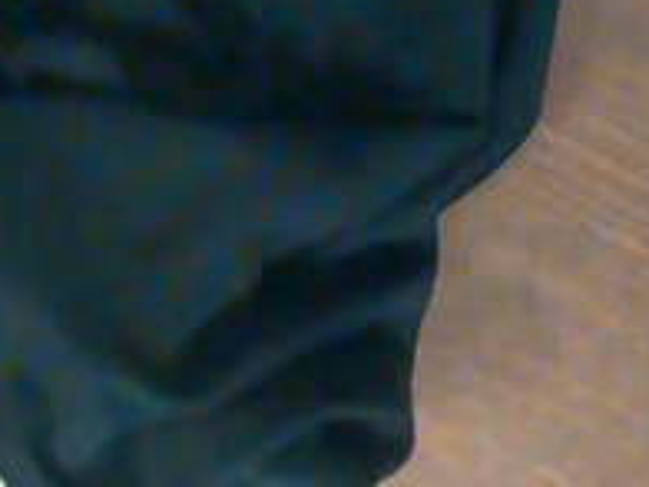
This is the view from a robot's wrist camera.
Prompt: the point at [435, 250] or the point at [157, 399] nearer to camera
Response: point at [157, 399]

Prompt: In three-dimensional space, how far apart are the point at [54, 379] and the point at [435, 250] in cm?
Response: 12

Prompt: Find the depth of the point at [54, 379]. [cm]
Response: 26

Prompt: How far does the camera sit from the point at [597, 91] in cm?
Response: 35

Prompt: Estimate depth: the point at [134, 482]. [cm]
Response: 28

